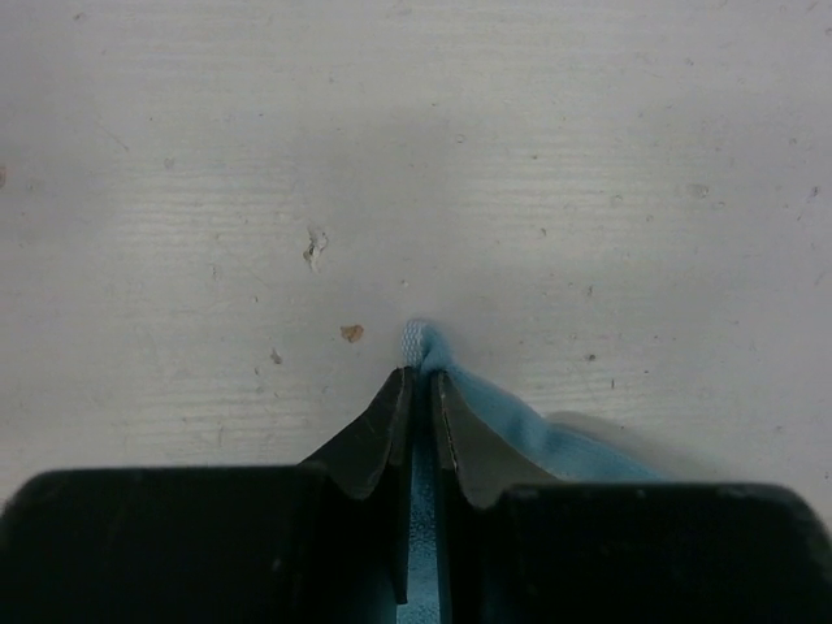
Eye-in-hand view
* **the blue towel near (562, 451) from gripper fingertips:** 4.9 centimeters
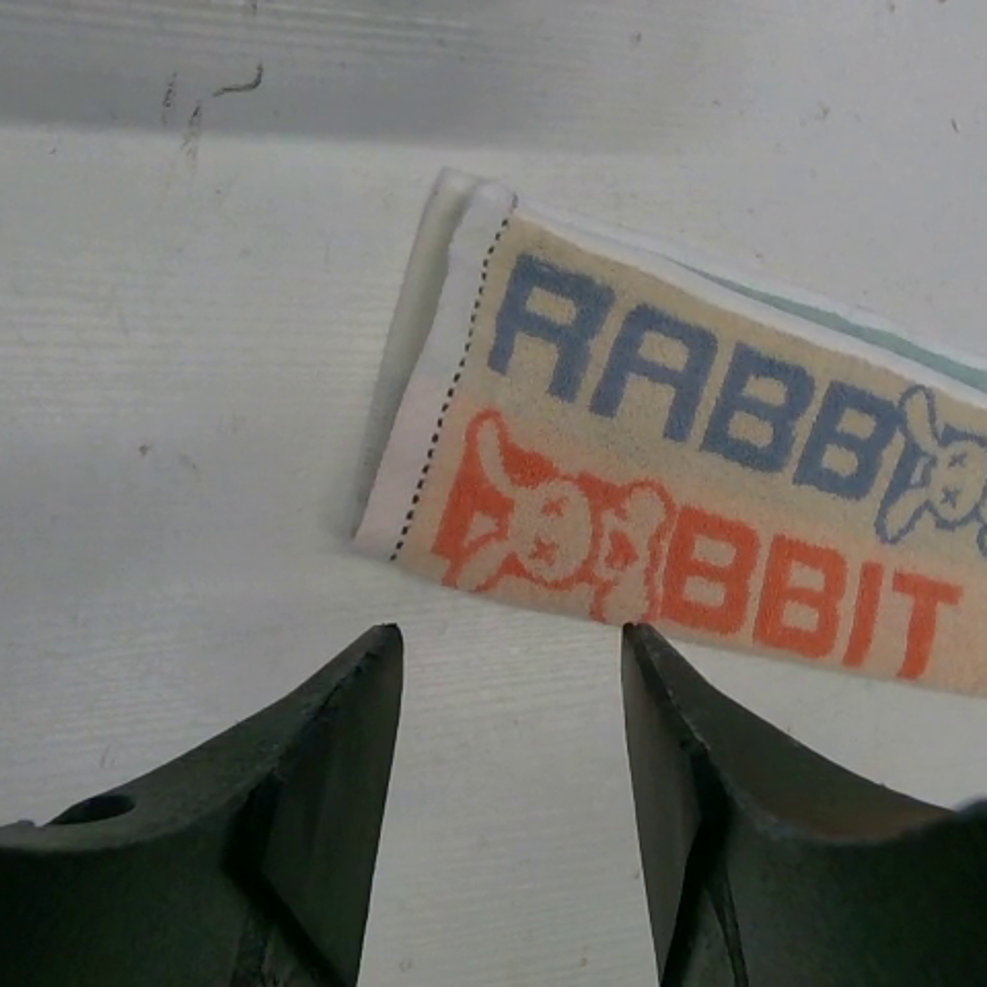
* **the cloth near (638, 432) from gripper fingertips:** 14.2 centimeters
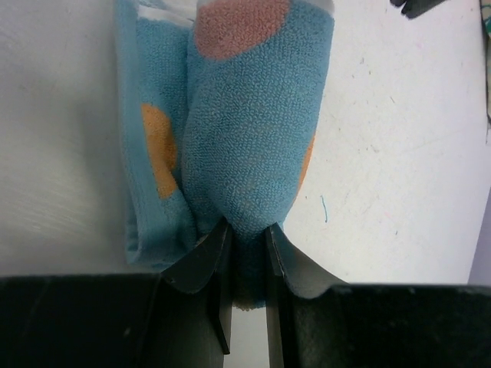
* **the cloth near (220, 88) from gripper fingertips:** 6.6 centimeters
